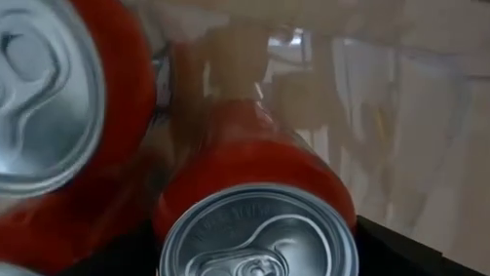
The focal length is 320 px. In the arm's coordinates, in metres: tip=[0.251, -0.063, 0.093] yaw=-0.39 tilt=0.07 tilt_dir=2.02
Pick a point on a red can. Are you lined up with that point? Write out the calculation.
Red can: at (257, 249)
Spot straight below the gripper: (244, 233)
Offset right in the image ≈ 0.003 m
Offset up in the image ≈ 0.009 m (as if seen from straight overhead; perspective puts the point's pixel below the landing spot)
Image right, in the arm's axes = (cos(yaw), sin(yaw)) = (cos(-0.39), sin(-0.39)) = (0.925, -0.380)
Image up, in the arm's axes = (-sin(yaw), cos(yaw)) = (0.380, 0.925)
Move = offset right × image right + offset up × image up = 0.003 × (0.925, -0.380) + 0.009 × (0.380, 0.925) = (0.006, 0.007) m
Target = tip + move = (0.251, -0.063) + (0.006, 0.007) = (0.257, -0.056) m
Length of the move = √(0.006² + 0.007²) = 0.009 m
Lined up (within 0.02 m)? 0.009 < 0.02, so yes
